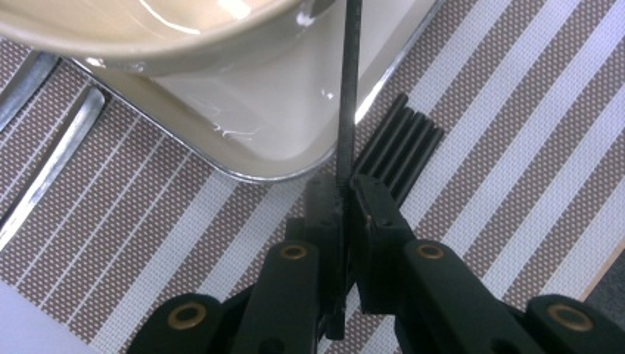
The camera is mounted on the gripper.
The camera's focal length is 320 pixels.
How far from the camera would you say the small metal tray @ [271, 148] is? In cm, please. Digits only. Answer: 13
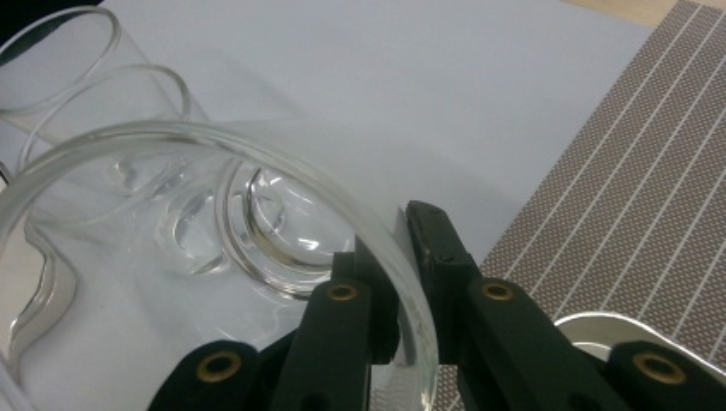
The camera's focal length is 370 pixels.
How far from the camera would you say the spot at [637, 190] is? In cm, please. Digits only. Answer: 18
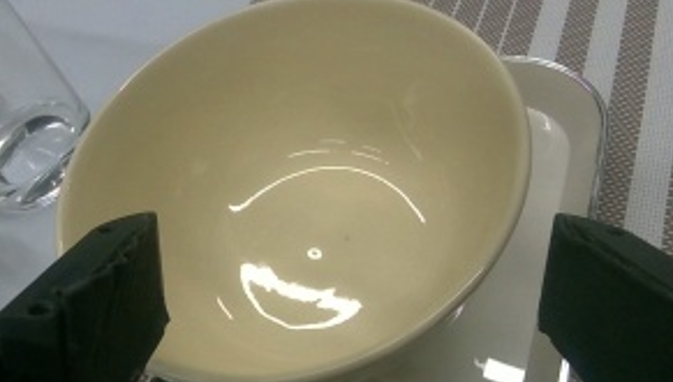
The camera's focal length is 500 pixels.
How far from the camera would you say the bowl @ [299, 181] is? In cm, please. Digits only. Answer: 18
